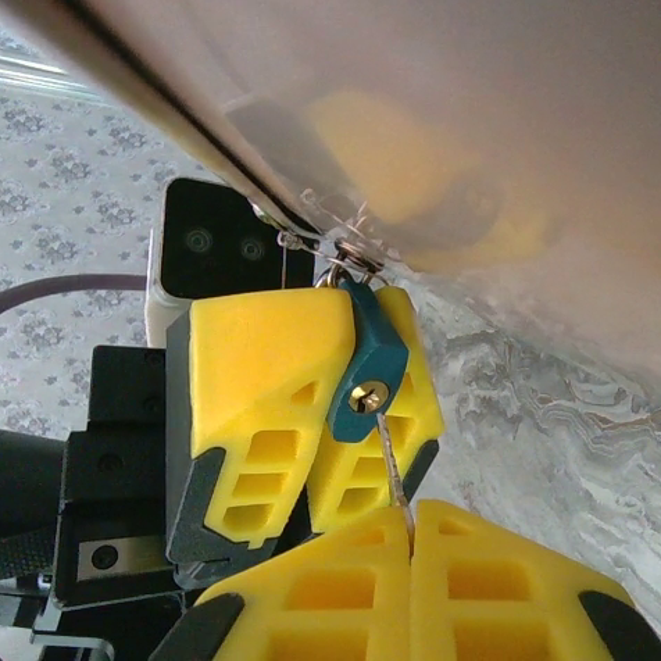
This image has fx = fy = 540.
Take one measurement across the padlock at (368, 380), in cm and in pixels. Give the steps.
Physical size ≈ 3.0 cm
Opposite edges: (364, 438), (375, 294)
Size in pixels = √((375 - 364)² + (438 - 294)²) = 144 px
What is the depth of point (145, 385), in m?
0.154
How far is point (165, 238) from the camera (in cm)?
17.3
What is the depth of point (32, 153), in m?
0.730
